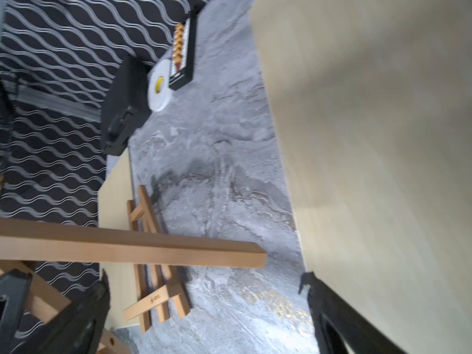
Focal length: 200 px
Find the left/right offset of the board at (398, 156) relative to the tips of the gripper. (in centimetres)
Right by 16.7 centimetres
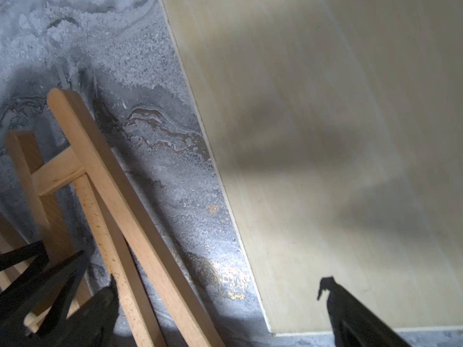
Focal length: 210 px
Find the left/right offset of the pale board at (358, 122) relative to the tips of the gripper. (in centimetres)
Right by 7.5 centimetres
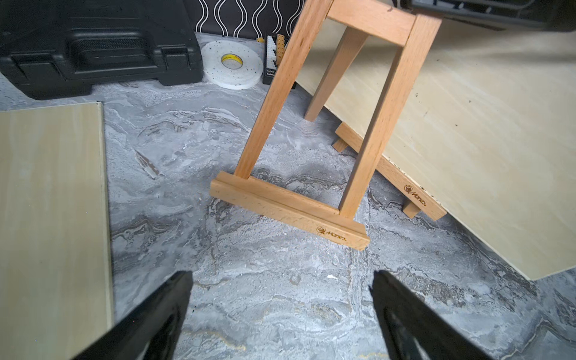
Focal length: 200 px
Find the left/right offset of the small beech-wood tabletop easel at (290, 215) relative to the tips of the gripper. (in centimetres)
Right by 0.7 centimetres
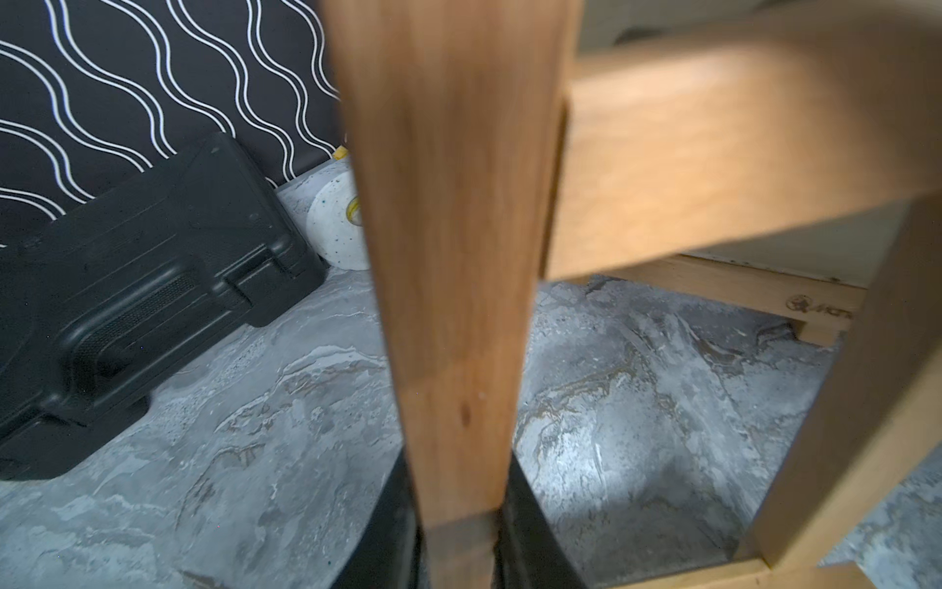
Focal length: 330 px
Find the left/right offset of the small white tape roll at (336, 224) relative to the tips of the gripper. (in centimetres)
Left by 12.1 centimetres
